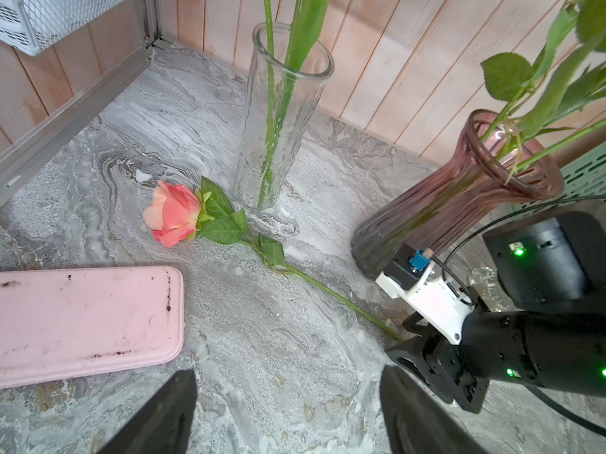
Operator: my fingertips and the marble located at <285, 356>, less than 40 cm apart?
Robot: Yes.
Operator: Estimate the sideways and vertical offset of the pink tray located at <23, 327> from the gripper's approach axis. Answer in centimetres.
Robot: 22.4 cm to the left, then 7.6 cm down.
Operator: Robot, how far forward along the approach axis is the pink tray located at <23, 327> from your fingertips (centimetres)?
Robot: About 9.5 cm.
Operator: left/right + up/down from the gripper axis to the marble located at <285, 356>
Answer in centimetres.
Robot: 0.3 cm to the left, then 16.4 cm down.
